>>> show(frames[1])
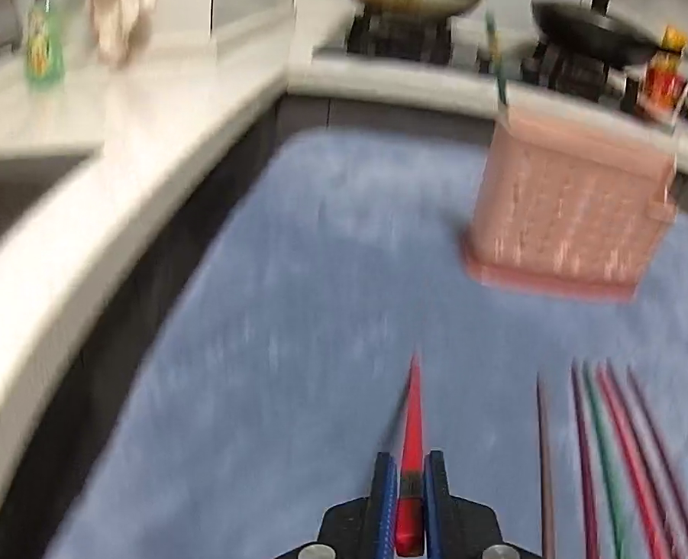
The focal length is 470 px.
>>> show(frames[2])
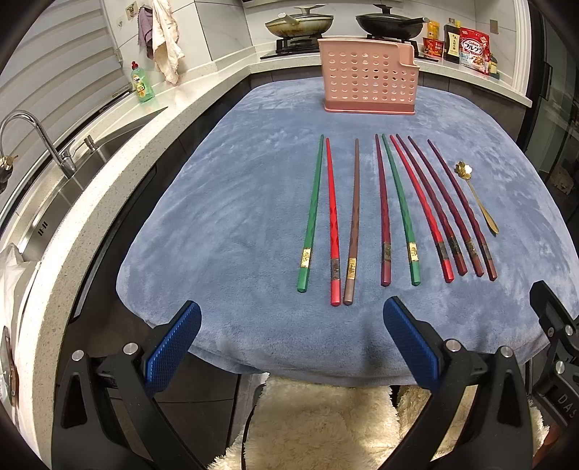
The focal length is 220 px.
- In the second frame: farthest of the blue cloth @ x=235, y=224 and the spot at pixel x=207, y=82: the spot at pixel x=207, y=82
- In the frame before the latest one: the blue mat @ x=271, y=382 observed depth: 308mm
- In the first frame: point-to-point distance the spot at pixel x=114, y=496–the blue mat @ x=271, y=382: 130mm
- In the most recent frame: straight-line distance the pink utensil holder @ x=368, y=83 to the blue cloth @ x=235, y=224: 334mm
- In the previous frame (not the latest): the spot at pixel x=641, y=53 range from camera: 769mm
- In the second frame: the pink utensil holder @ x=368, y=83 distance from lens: 311mm
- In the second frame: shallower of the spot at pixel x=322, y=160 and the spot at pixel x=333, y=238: the spot at pixel x=333, y=238
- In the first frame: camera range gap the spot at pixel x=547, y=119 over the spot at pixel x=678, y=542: 159mm
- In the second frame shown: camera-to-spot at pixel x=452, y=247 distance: 173mm
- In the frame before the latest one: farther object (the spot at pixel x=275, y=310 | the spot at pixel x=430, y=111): the spot at pixel x=430, y=111
